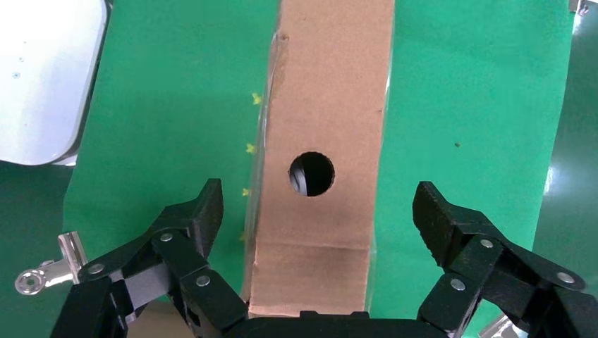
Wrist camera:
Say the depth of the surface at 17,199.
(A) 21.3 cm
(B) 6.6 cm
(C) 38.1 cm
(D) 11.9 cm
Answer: (C) 38.1 cm
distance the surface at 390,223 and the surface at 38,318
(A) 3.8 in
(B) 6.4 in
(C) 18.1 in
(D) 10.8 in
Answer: (C) 18.1 in
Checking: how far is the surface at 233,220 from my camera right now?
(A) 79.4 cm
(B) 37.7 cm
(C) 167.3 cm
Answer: (B) 37.7 cm
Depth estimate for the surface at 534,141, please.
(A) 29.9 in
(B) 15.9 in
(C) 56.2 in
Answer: (B) 15.9 in
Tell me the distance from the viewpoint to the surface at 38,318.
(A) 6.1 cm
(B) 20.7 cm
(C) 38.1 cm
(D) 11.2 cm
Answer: (C) 38.1 cm
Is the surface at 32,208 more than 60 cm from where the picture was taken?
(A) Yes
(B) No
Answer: (B) No
